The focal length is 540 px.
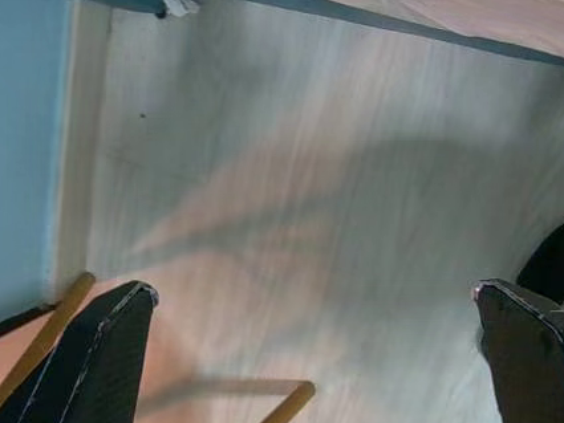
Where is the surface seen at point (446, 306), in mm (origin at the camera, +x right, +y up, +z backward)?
(200, -116, -651)

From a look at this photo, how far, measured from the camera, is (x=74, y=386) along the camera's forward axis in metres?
0.073

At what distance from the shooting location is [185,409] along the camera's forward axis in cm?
79.4

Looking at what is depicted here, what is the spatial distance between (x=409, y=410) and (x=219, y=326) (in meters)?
0.279

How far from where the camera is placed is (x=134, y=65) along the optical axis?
2.378 feet

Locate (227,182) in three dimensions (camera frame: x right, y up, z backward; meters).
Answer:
(-0.071, 0.038, -0.713)

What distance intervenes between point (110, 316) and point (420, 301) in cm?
61.3

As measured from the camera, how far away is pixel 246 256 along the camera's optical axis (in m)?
0.722

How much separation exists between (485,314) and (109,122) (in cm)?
70.1

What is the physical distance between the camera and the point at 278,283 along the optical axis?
713 mm

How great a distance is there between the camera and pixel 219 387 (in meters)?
0.770

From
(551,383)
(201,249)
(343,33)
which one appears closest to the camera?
(551,383)

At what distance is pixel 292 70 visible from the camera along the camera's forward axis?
661 millimetres

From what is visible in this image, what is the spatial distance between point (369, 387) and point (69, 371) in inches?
26.41

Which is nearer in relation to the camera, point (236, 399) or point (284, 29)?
point (284, 29)

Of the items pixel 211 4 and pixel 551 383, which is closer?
pixel 551 383

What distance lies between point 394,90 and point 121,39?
1.196 feet

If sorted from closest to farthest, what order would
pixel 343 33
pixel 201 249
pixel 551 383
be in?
pixel 551 383, pixel 343 33, pixel 201 249

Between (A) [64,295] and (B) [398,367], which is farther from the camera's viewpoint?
(A) [64,295]

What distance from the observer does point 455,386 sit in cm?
66.2

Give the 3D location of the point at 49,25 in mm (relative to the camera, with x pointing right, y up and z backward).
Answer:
(-259, 207, -614)

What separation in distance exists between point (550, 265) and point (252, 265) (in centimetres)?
35.8

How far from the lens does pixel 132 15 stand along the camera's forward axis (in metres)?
0.716
